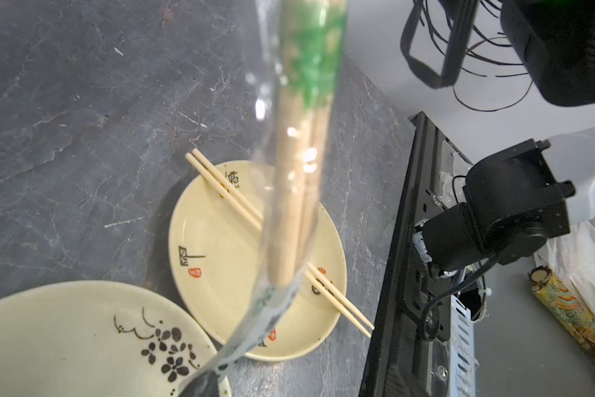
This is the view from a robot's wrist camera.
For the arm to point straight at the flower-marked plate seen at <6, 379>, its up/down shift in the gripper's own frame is 43 millimetres down.
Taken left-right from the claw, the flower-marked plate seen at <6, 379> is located 135 millimetres to the left.
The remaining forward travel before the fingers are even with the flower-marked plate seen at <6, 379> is 30 millimetres.
